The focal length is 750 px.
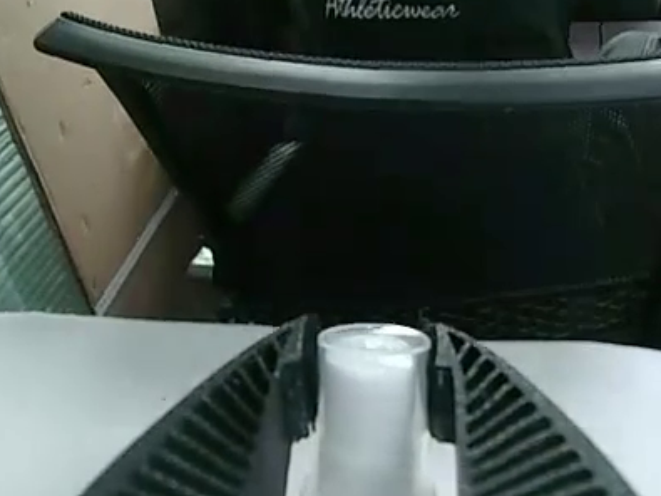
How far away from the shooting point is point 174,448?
10.4 cm

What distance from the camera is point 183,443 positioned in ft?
0.343

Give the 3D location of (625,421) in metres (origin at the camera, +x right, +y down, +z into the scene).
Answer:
(0.181, 0.107, 0.452)

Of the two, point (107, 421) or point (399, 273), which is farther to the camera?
point (399, 273)

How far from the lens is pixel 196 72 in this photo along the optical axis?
0.560 meters

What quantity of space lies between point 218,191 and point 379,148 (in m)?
0.179

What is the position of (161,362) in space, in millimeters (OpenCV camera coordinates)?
(-118, 81, 545)

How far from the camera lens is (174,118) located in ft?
2.195

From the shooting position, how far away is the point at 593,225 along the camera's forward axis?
2.036 feet

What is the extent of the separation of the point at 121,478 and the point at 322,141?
0.555 metres

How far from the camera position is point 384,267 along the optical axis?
2.420ft

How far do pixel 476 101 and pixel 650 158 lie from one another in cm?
15.5

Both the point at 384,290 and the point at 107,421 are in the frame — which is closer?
the point at 107,421

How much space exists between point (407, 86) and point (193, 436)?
17.21 inches

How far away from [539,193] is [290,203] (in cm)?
23.4

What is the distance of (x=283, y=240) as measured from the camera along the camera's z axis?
75.3 cm

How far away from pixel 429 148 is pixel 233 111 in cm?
16.7

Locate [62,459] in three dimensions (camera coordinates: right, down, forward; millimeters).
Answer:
(-164, 131, 484)

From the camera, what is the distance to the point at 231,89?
55.6cm

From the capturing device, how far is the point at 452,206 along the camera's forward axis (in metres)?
0.655
